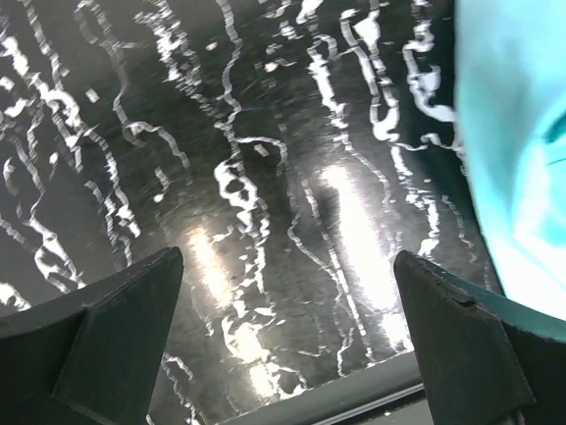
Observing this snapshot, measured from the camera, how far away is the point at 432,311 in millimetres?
113

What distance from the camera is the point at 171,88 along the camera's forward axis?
30.2cm

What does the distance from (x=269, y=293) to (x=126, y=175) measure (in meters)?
0.15

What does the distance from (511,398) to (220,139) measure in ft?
0.88

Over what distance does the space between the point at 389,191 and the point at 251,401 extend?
211 mm

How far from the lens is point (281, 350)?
1.045ft

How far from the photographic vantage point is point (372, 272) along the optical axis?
0.31 m

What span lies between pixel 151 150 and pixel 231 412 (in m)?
0.23

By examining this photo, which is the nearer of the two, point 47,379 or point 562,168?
point 47,379

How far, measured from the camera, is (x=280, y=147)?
303 mm

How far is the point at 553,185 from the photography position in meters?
0.29

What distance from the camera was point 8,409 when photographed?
64mm

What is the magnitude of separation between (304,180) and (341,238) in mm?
55

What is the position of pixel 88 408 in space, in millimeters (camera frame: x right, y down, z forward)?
(-43, 43, 85)

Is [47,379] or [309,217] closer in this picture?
[47,379]

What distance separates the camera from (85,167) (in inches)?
12.20

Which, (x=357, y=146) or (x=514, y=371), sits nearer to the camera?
(x=514, y=371)

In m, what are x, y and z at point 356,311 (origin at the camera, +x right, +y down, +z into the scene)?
(0.061, 0.082, 0.313)

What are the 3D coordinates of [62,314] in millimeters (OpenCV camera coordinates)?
(-48, 22, 84)

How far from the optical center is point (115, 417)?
0.10 metres

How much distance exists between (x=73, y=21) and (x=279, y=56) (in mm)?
163
